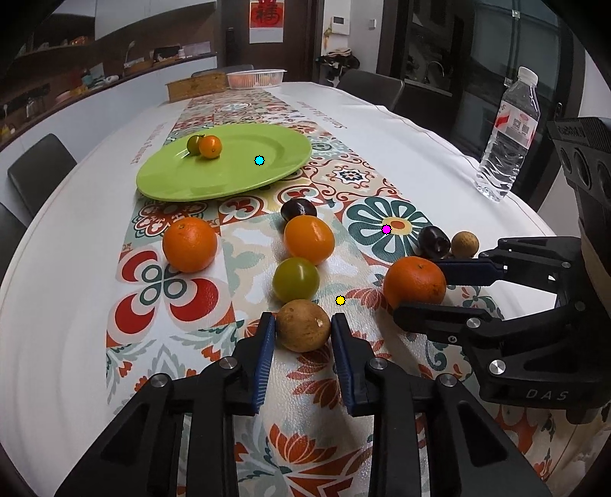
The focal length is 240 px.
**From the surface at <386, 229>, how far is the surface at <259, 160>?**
16.5 cm or so.

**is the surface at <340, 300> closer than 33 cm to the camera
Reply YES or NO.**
YES

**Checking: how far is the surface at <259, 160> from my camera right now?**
Approximately 25.6 cm.

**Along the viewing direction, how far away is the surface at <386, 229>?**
19.1 cm from the camera.

